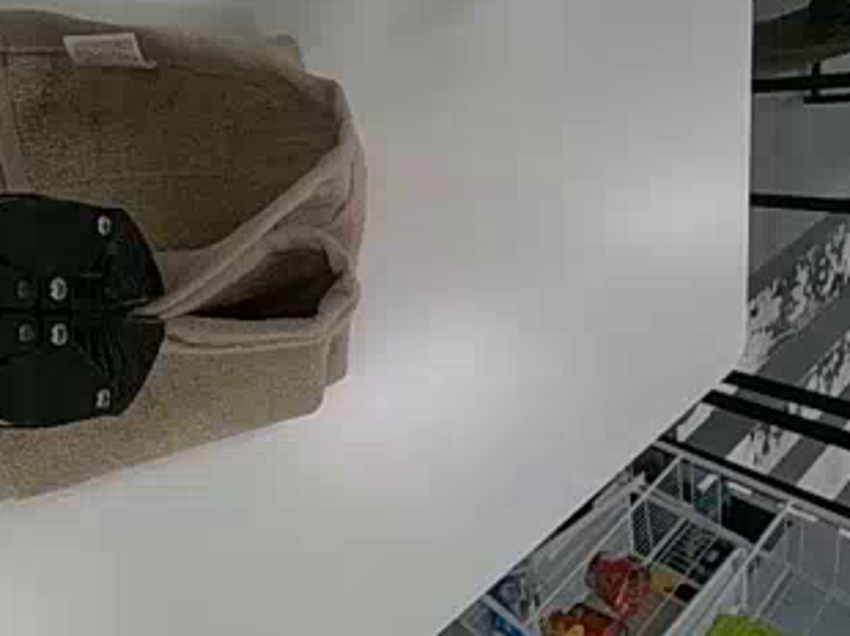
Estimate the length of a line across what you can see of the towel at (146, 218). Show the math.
Actual span ≈ 19.8 cm
Edge pixels: (101, 22), (199, 444)
Apparent span = √((199 − 101)² + (444 − 22)²) = 433 px
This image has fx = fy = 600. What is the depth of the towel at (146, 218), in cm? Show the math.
Distance from the camera = focal length × actual span ÷ apparent span = 600 × 19.8 ÷ 433 = 27.4 cm
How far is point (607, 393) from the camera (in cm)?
57.3
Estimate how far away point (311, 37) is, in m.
0.331
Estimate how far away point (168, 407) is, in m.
0.285
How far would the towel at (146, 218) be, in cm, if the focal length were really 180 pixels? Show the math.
Distance from the camera = focal length × actual span ÷ apparent span = 180 × 19.8 ÷ 433 = 8.2 cm
